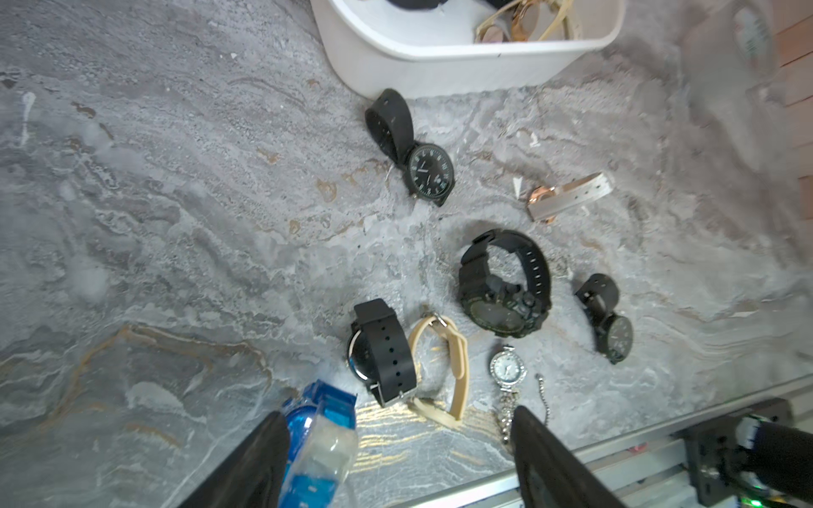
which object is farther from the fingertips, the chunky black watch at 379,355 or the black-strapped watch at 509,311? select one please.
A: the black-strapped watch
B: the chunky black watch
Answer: A
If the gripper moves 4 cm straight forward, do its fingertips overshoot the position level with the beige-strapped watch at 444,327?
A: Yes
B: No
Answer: B
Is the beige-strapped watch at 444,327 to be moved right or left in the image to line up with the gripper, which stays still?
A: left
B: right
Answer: A
